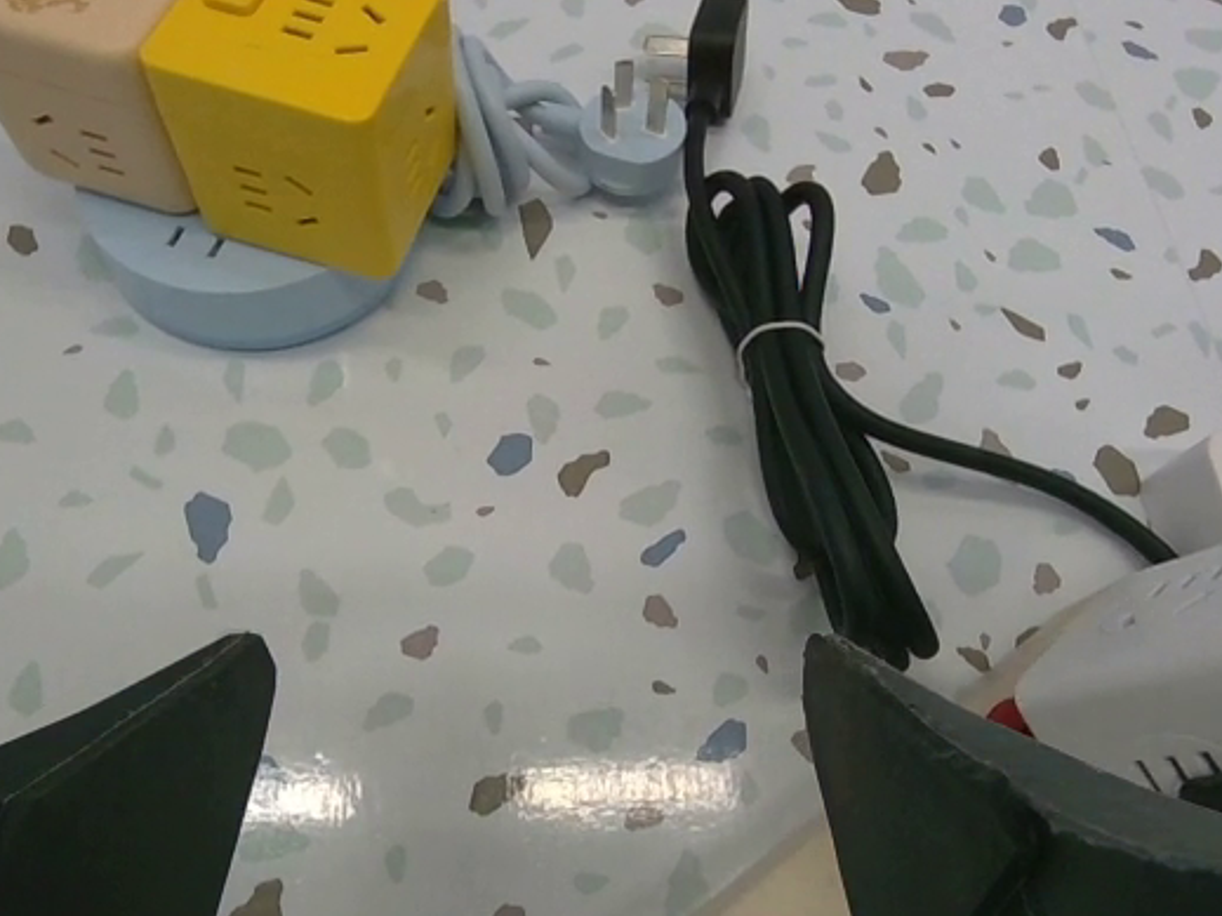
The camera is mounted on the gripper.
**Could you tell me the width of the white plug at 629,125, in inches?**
1.4 inches

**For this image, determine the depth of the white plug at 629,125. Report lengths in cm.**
30.8 centimetres

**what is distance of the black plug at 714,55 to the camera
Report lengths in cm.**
32.1 centimetres

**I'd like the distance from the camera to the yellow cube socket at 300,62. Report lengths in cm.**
21.7 centimetres

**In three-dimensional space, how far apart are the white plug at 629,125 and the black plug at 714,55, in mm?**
45 millimetres

